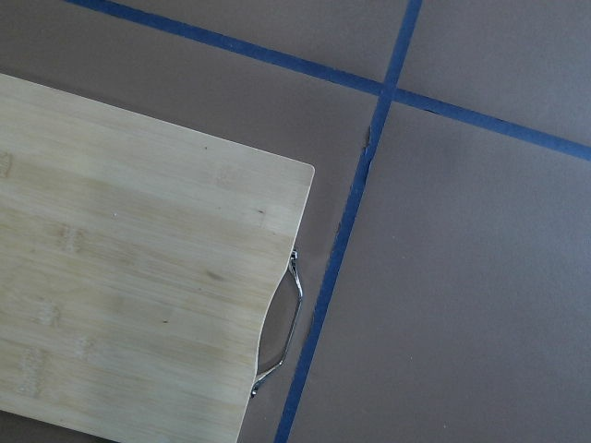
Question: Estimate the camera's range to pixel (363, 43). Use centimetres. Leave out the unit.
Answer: 32.4

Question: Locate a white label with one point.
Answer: no white label in view

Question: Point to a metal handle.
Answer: (293, 330)

